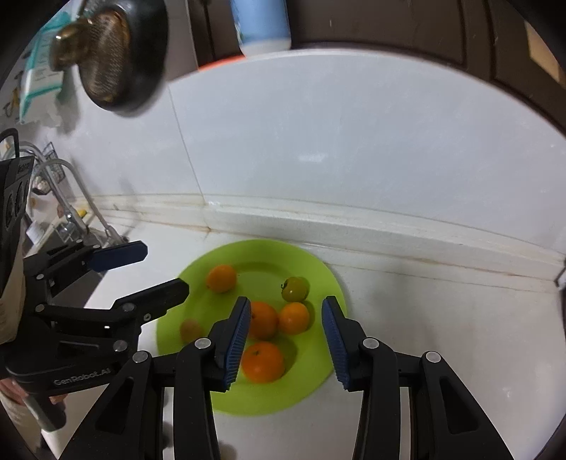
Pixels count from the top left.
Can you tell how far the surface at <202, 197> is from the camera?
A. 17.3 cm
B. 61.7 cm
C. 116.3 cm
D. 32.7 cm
D. 32.7 cm

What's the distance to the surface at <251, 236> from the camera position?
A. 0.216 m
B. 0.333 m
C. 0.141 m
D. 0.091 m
B. 0.333 m

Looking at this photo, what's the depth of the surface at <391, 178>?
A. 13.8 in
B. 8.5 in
B. 8.5 in

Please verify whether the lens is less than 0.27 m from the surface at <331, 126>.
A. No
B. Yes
B. Yes

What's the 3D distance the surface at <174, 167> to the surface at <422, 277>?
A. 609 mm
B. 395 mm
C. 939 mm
B. 395 mm

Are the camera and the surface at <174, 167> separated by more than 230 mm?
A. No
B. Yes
B. Yes

